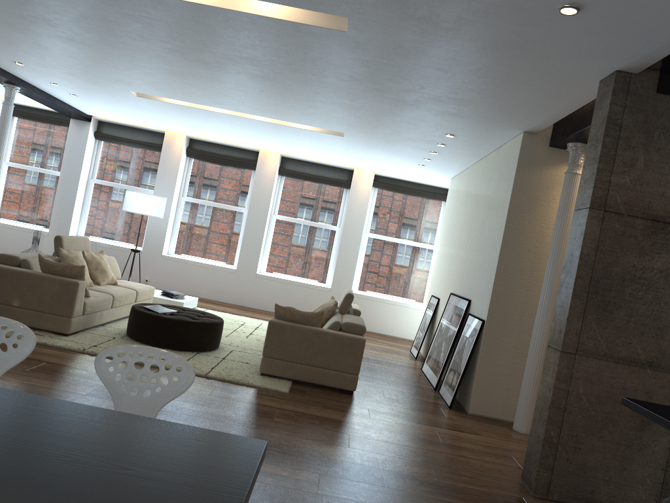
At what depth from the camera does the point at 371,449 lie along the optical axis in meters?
4.33

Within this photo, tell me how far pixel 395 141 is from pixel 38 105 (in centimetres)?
739

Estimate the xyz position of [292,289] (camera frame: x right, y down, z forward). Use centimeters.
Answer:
(-82, 73, 1107)

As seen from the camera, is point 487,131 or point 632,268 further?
point 487,131

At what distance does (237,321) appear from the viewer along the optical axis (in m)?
9.06

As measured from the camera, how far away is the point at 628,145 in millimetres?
3990

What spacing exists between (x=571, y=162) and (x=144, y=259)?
26.6 feet

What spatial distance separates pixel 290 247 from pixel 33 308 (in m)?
5.99

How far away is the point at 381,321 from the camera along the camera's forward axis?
435 inches

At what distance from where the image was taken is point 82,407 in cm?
193

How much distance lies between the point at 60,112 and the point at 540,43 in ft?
30.9

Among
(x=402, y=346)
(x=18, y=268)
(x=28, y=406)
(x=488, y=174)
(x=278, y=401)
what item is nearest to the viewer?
(x=28, y=406)

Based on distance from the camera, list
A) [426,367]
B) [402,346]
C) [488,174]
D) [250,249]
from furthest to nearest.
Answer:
[250,249]
[402,346]
[426,367]
[488,174]

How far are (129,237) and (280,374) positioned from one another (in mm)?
6770

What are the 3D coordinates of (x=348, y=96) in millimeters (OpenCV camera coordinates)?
(139, -1609, 6034)

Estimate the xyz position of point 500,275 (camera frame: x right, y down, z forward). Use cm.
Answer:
(172, 25, 604)

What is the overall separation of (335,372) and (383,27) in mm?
3317

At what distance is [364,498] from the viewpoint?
11.2 ft

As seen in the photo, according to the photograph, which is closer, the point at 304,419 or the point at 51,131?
the point at 304,419

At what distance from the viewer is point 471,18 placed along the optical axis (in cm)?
364

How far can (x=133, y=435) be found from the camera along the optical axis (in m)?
1.78

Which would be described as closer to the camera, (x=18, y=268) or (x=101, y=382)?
(x=101, y=382)

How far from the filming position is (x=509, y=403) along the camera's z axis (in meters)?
6.05
